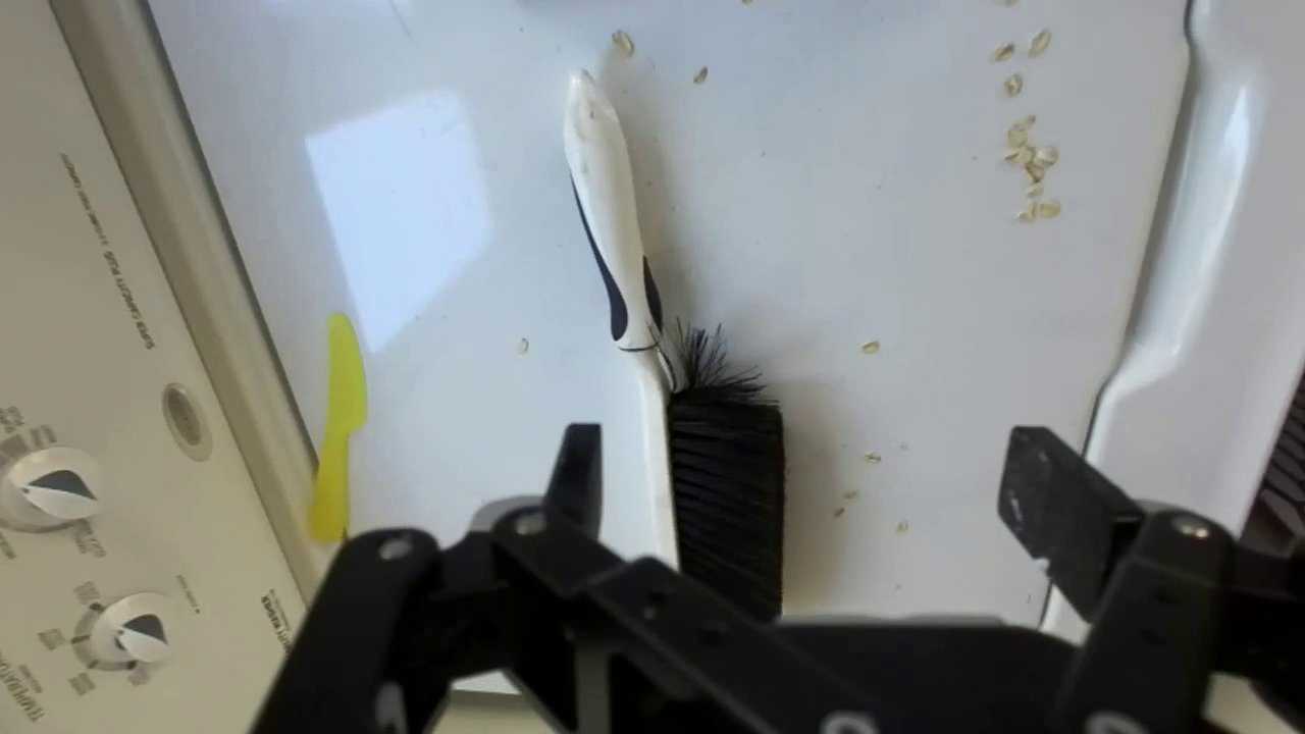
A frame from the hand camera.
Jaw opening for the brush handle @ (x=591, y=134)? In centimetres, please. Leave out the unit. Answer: 2.4
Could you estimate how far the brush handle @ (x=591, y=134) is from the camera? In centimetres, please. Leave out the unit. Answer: 32.3
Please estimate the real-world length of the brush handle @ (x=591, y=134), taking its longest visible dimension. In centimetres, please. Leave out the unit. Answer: 13.0
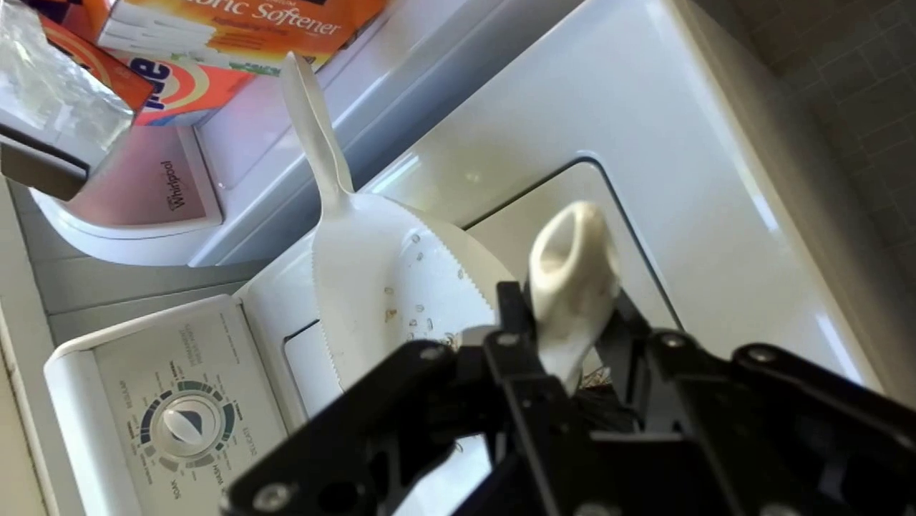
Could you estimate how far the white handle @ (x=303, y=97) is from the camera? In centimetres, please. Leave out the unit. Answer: 41.6
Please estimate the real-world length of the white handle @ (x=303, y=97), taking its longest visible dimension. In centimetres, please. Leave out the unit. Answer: 13.1
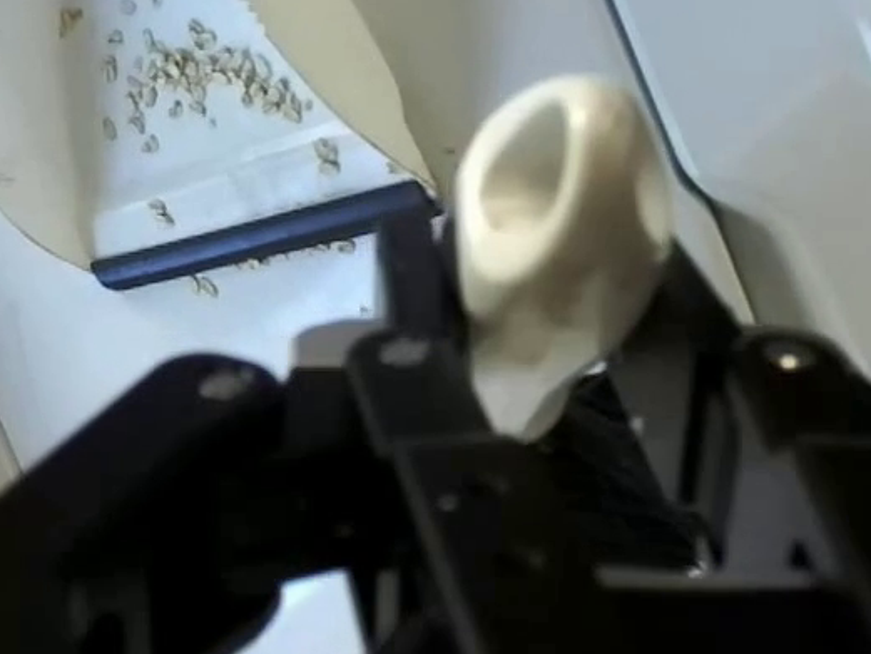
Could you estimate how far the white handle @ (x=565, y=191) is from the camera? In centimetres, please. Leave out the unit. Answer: 14.7
